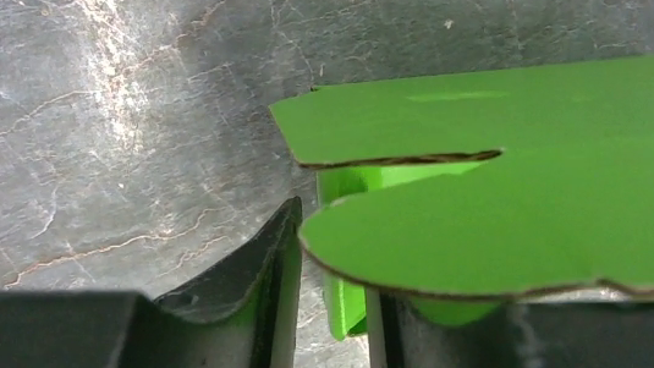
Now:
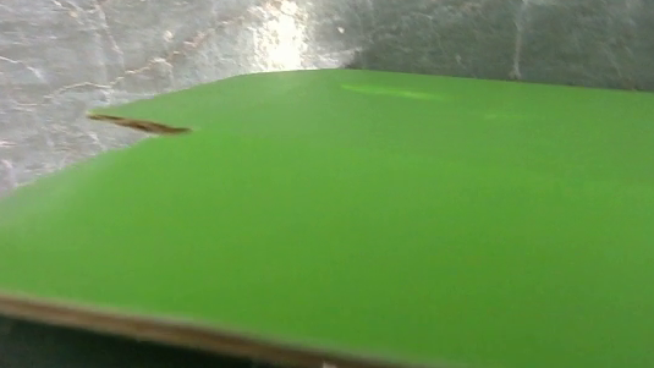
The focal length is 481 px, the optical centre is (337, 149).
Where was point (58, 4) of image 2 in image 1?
[20, 3]
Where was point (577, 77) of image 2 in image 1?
out of view
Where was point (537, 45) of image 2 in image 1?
out of view
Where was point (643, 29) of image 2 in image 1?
out of view
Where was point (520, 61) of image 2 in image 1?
out of view
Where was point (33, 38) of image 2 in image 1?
out of view
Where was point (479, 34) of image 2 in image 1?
out of view
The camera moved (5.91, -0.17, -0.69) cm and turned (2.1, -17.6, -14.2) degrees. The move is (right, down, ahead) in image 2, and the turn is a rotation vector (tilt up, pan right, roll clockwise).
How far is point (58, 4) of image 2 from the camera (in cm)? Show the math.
Same point in image 1: (20, 3)
Lens distortion: small
With the camera's turn undone = (20, 3) rotated by (-2.1, 17.6, 14.2) degrees = (237, -8)
Parallax in x = 237 - 58 = 179 px
Pixels from centre = 237 - 337 = -100 px
Depth = (focal length * move right - pixels from centre * move ahead) / parallax = (481 * 5.91 - (-100) * (-0.69)) / 179 = (2842.71 - 69) / 179 = 2773.71 / 179 = 15.5 cm
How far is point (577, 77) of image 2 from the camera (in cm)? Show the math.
Same point in image 1: out of view, so can't triangulate
Depth by eye ≈ 13.7 cm
